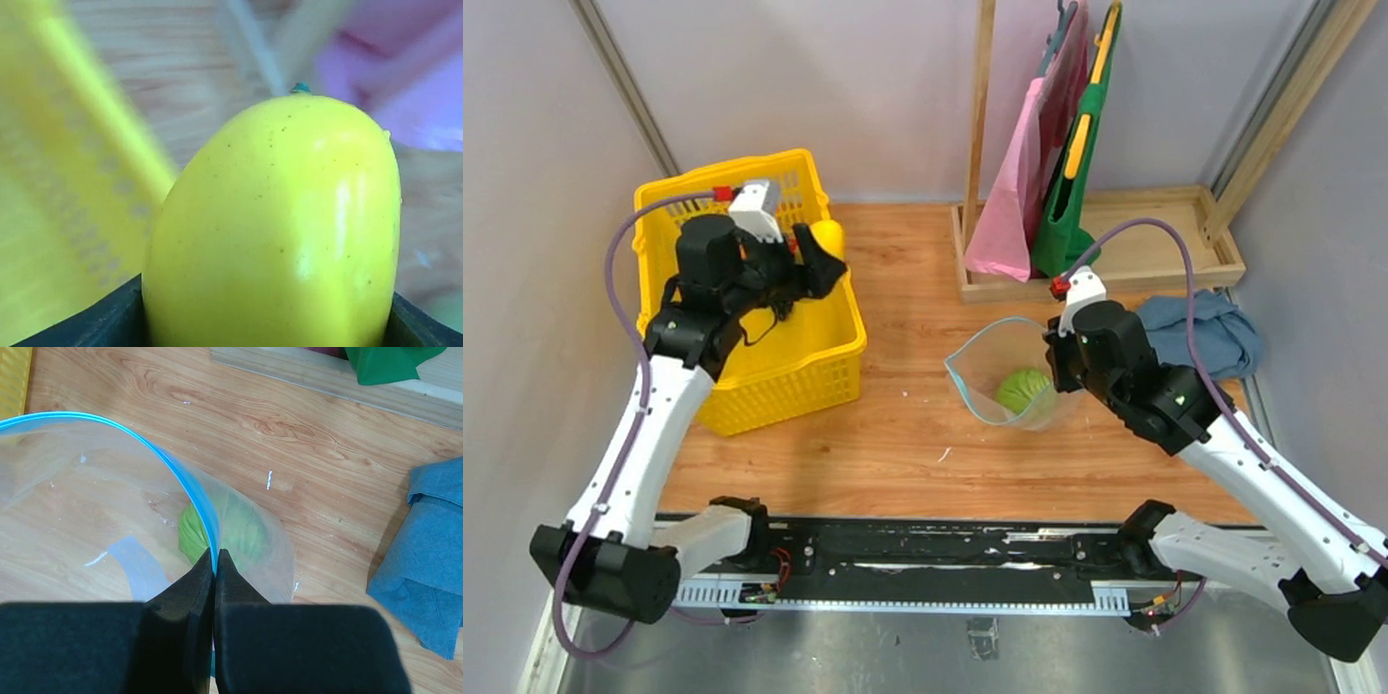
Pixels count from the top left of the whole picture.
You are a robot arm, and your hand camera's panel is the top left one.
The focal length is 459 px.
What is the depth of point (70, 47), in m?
0.228
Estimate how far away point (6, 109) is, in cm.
34.1
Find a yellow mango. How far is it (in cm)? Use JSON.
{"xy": [273, 297], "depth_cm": 9.6}
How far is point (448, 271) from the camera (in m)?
0.570
